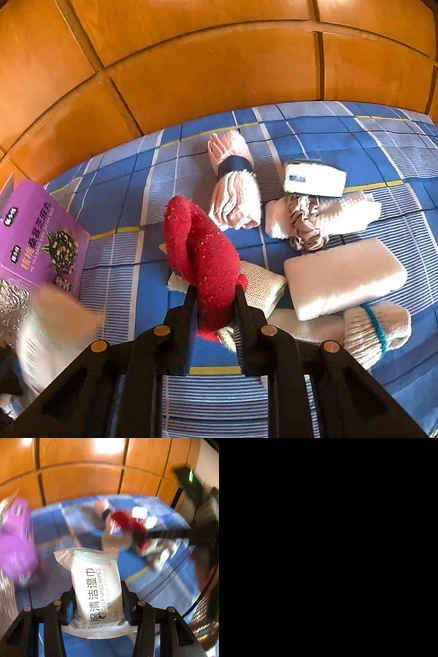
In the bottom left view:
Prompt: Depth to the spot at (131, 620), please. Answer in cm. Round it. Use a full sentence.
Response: The estimated depth of the spot at (131, 620) from the camera is 6 cm.

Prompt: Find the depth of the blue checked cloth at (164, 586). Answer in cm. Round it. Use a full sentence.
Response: The depth of the blue checked cloth at (164, 586) is 19 cm.

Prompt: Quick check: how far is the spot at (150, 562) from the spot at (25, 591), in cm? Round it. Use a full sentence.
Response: The vector from the spot at (150, 562) to the spot at (25, 591) has a length of 28 cm.

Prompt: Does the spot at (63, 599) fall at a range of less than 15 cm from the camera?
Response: Yes.

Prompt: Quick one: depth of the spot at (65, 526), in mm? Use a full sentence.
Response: The distance between the lens and the spot at (65, 526) is 270 mm.

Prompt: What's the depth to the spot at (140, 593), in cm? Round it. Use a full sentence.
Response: The camera sees the spot at (140, 593) at a depth of 18 cm.

